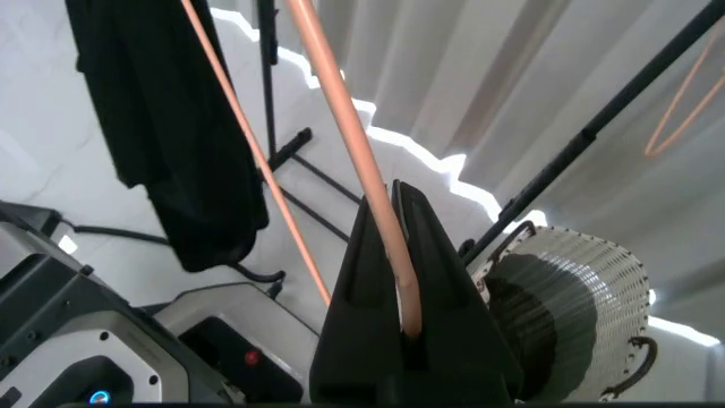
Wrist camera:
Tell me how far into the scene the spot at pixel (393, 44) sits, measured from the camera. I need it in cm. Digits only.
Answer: 121.4
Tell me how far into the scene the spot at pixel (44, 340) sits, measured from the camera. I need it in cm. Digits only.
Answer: 32.6
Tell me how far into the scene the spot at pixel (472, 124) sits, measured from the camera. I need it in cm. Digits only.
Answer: 121.4
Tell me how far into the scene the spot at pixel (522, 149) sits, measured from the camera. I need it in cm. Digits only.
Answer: 114.4
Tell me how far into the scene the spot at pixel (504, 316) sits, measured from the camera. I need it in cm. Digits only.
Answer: 114.4
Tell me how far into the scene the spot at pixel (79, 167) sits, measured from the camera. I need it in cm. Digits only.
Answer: 119.8
